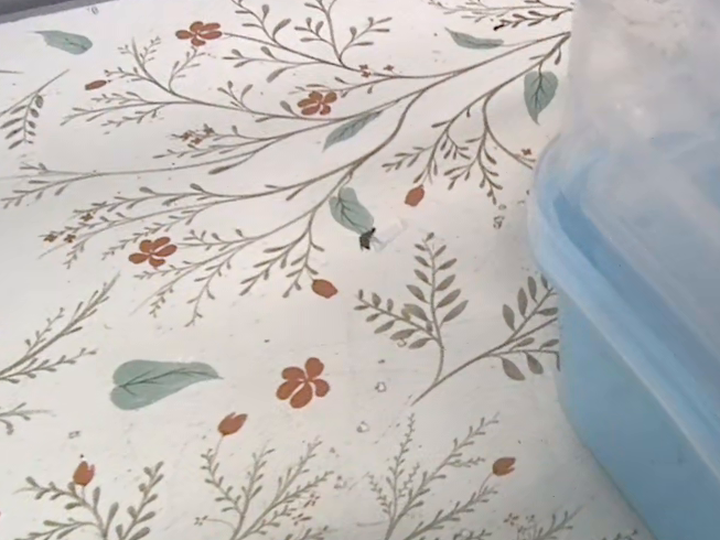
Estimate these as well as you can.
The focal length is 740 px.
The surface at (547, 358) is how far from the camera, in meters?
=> It's 0.228 meters away.
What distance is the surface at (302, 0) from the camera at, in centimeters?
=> That's 38.7 centimeters.
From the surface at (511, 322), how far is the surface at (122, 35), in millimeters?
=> approx 234 millimeters
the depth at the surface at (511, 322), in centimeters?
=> Roughly 24.1 centimeters from the viewpoint.
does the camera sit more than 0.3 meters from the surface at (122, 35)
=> yes
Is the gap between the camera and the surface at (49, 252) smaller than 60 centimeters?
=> yes
